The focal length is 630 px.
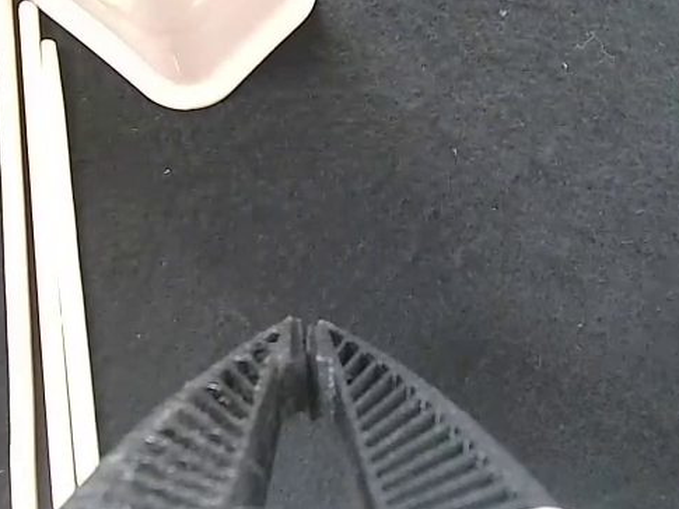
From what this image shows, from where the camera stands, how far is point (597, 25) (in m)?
0.217

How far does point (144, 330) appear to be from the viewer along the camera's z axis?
0.606 feet

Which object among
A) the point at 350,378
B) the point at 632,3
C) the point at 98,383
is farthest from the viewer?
the point at 632,3

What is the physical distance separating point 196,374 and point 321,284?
44 mm

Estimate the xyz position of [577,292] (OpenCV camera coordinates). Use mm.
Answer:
(72, 12, 191)

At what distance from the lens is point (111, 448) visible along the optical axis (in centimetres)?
17.5

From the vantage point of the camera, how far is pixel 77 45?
209 millimetres

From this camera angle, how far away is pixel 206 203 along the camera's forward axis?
196 mm

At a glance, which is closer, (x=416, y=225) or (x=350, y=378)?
(x=350, y=378)

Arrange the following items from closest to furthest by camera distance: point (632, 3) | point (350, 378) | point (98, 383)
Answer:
point (350, 378), point (98, 383), point (632, 3)

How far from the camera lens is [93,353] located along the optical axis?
183 mm

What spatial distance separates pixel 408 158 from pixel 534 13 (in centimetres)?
7.1

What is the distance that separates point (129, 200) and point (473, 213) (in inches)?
4.16

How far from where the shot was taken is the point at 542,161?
0.202m

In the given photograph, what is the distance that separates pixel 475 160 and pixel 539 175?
0.021 m

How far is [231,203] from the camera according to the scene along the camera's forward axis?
0.196 meters

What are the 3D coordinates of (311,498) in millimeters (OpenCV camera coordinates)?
(-8, 66, 173)

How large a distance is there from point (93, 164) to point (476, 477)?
155 millimetres

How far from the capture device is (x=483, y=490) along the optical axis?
9.1cm

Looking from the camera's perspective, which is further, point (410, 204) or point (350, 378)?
point (410, 204)

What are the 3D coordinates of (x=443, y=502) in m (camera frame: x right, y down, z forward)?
(0.015, 0.035, 0.089)

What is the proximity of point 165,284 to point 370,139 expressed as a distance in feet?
0.254
